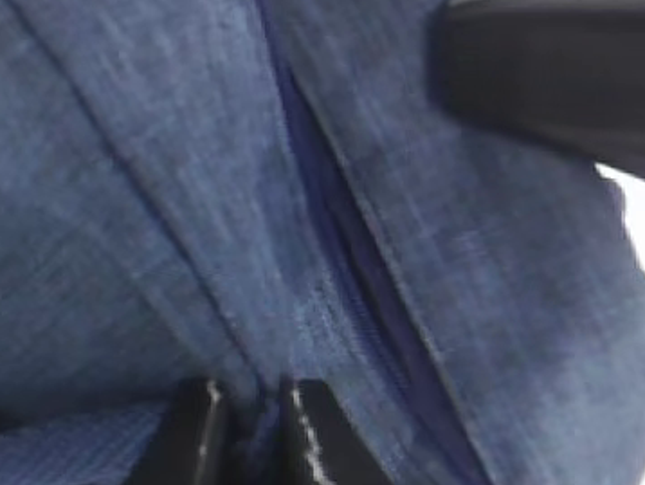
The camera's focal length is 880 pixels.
[INFO] camera range to the point at (168, 449): 9.5 cm.
[INFO] distance from camera to the point at (330, 420): 10.3 cm.
[INFO] the point at (249, 374) observed depth: 10.7 cm.
[INFO] the point at (361, 464) camera depth: 9.5 cm.
[INFO] dist the point at (224, 424) to the point at (249, 374): 0.7 cm.
